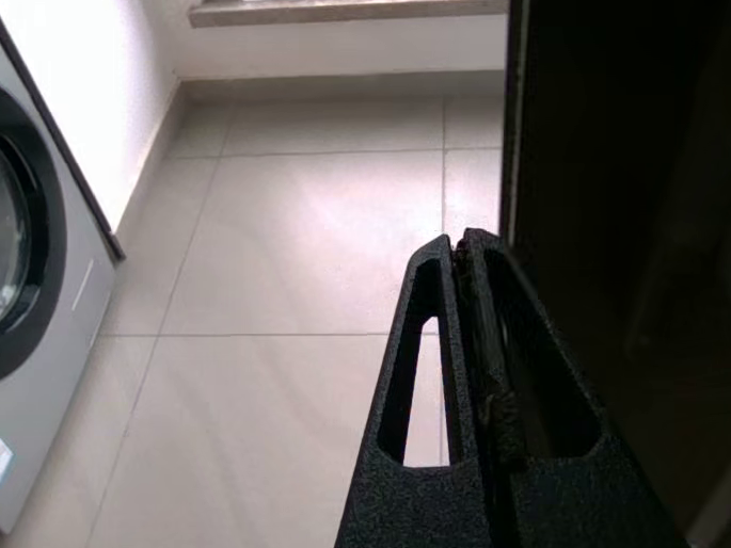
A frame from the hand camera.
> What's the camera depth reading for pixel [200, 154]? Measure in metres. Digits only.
2.10
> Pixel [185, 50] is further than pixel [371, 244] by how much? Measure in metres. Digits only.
0.47
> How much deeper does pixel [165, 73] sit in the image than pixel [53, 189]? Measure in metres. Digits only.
0.78
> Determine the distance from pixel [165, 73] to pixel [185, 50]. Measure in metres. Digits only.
0.09
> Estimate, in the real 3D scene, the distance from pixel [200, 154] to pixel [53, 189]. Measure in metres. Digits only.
0.74
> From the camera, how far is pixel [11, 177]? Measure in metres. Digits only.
1.30
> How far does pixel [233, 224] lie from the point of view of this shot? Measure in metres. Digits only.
1.85
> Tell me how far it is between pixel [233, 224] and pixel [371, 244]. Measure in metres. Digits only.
0.39
